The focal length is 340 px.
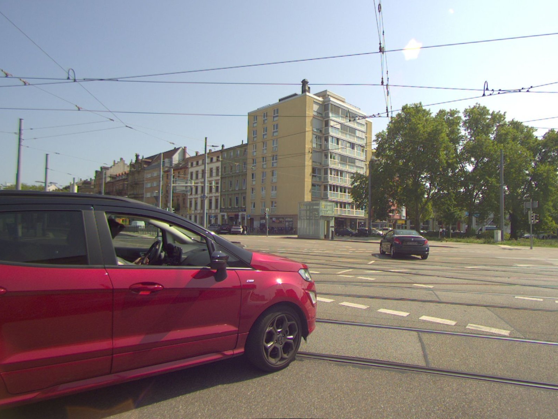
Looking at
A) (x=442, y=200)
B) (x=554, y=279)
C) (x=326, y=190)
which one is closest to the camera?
(x=554, y=279)

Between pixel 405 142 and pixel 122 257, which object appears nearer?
pixel 122 257

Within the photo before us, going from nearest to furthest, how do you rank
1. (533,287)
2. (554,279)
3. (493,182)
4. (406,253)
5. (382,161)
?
(533,287), (554,279), (406,253), (493,182), (382,161)

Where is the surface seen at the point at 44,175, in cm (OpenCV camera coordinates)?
(-2142, -301, 3230)

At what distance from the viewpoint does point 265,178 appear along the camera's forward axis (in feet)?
208

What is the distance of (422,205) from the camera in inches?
2161

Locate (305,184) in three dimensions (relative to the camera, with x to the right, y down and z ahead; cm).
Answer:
(452, -405, 5697)

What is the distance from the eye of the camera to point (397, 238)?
1587cm

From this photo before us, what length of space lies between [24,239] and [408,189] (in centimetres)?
5225

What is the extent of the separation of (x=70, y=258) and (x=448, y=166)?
2038 inches

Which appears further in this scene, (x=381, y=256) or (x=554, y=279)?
(x=381, y=256)

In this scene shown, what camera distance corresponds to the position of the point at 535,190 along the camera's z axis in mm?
47907

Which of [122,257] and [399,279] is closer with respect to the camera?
[122,257]

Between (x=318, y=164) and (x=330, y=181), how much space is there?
3494 mm

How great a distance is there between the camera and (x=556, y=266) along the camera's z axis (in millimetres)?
12604

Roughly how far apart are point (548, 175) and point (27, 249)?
6031cm

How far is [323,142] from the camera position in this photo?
59.9 m

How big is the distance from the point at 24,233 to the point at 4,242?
0.91 ft

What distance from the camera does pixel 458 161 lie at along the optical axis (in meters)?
53.9

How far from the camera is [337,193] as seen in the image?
2392 inches

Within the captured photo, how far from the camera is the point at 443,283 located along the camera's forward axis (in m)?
8.46

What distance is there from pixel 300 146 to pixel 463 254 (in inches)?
1651

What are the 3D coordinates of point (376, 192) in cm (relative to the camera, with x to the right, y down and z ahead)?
(1490, -249, 5176)
